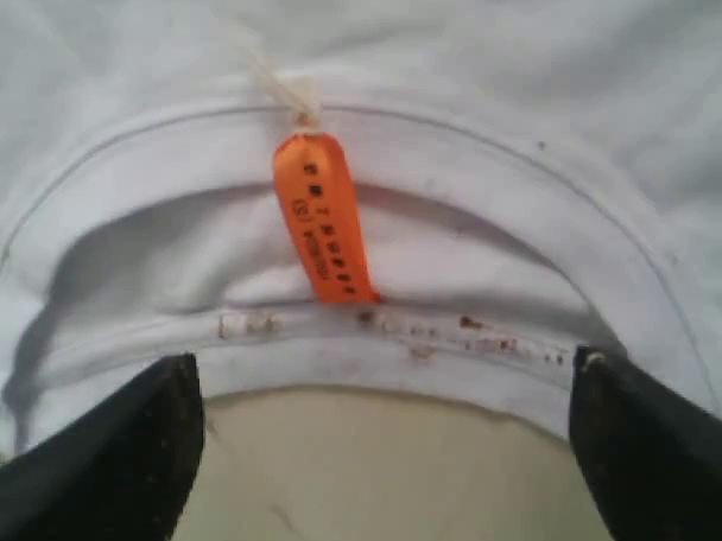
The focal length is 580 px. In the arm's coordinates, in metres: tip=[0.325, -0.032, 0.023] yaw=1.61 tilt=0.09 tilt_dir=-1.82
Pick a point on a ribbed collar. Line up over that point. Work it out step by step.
Ribbed collar: at (475, 170)
Going straight down, the gripper lands at: (396, 311)
Error right in the image ≈ 0.019 m
Error up in the image ≈ 0.038 m
Image right, in the arm's axes = (cos(yaw), sin(yaw)) = (cos(1.61), sin(1.61)) = (-0.039, 0.999)
Image up, in the arm's axes = (-sin(yaw), cos(yaw)) = (-0.999, -0.039)
Move = error right × image right + error up × image up = 0.019 × (-0.039, 0.999) + 0.038 × (-0.999, -0.039) = (-0.039, 0.017) m
New position = tip + move = (0.325, -0.032) + (-0.039, 0.017) = (0.286, -0.015) m
Length of the move = √((-0.039)² + 0.017²) = 0.043 m
Lined up before moving (within 0.02 m)? 0.043 ≥ 0.02, so no
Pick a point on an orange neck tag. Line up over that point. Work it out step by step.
Orange neck tag: at (322, 229)
Going straight down, the gripper lands at: (396, 311)
Error right in the image ≈ -0.017 m
Error up in the image ≈ 0.027 m
Image right, in the arm's axes = (cos(yaw), sin(yaw)) = (cos(1.61), sin(1.61)) = (-0.039, 0.999)
Image up, in the arm's axes = (-sin(yaw), cos(yaw)) = (-0.999, -0.039)
Move = error right × image right + error up × image up = -0.017 × (-0.039, 0.999) + 0.027 × (-0.999, -0.039) = (-0.026, -0.018) m
New position = tip + move = (0.325, -0.032) + (-0.026, -0.018) = (0.299, -0.050) m
Length of the move = √((-0.026)² + (-0.018)²) = 0.032 m
Lined up before moving (within 0.02 m)? 0.032 ≥ 0.02, so no
